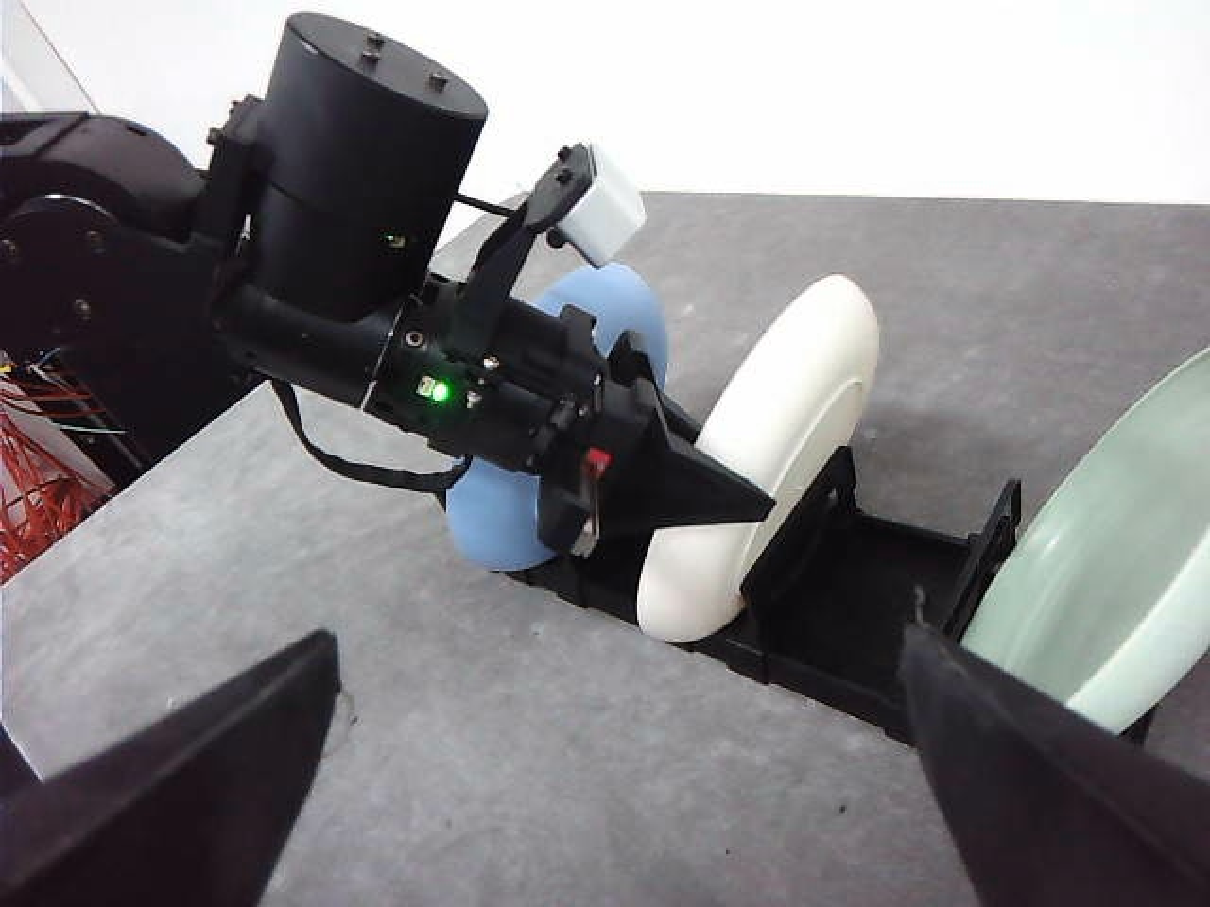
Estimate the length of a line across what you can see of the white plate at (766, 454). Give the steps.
Physical size ~ 18.7 cm
Edges: (648, 633), (864, 293)
Apparent size = sqrt((864 - 648)**2 + (633 - 293)**2) = 403 px
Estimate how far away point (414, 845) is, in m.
0.447
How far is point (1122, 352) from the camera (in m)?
0.547
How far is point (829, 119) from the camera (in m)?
0.779
